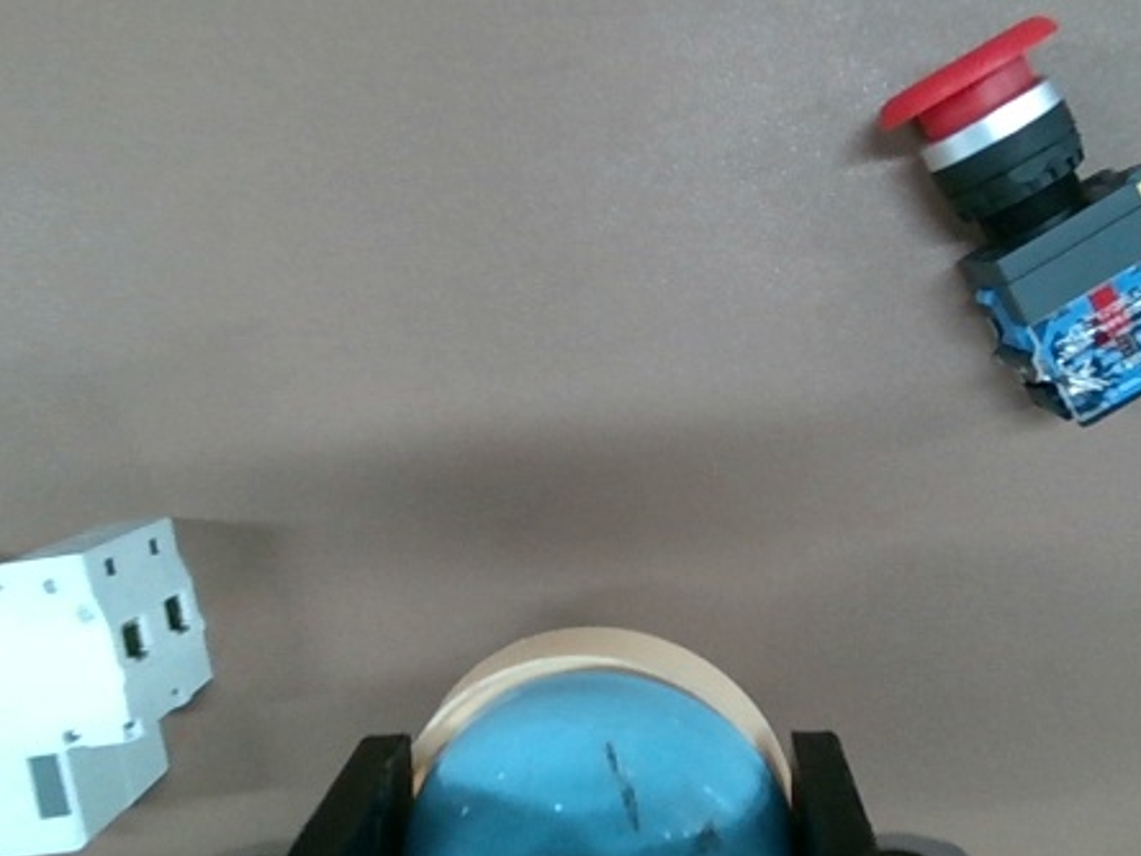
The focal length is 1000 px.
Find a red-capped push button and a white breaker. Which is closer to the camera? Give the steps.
Red-capped push button: at (993, 75), depth ≈ 19.0 cm
White breaker: at (3, 692), depth ≈ 21.1 cm
Comparison: 19.0 < 21.1
Closer to the camera: red-capped push button
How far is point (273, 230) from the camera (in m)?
0.230
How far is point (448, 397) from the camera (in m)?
0.234
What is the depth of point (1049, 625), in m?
0.235
